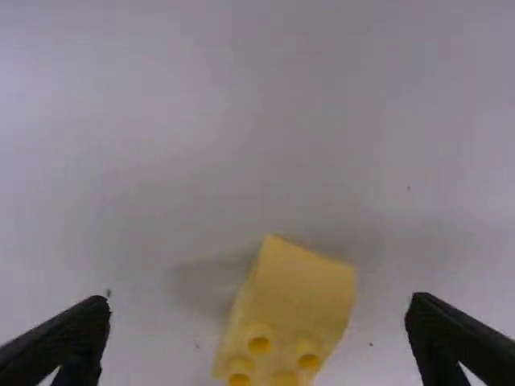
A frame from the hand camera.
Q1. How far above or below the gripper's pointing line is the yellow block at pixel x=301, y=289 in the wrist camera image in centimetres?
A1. up by 0.8 centimeters

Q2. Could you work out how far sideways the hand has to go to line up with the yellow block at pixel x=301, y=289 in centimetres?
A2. right by 1.2 centimeters

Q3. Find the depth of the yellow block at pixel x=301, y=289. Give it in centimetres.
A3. 9.3 centimeters

